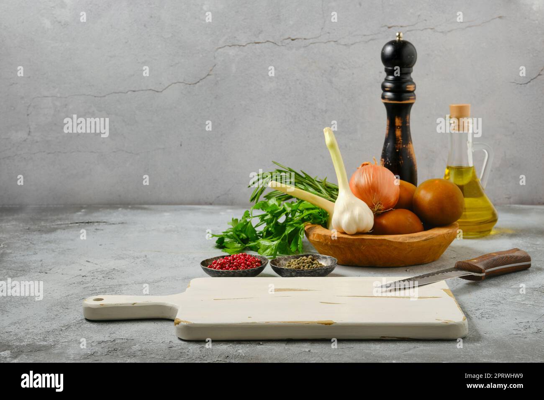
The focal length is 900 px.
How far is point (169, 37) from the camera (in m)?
1.845
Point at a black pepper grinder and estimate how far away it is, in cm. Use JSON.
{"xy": [399, 108], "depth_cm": 140.3}
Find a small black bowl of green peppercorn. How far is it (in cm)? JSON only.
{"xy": [304, 265], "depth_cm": 122.7}
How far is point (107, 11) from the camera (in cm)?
184.3
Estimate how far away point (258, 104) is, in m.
1.854
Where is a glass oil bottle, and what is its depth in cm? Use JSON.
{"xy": [468, 175], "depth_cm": 145.1}
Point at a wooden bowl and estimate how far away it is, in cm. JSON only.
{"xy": [383, 246], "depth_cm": 124.1}
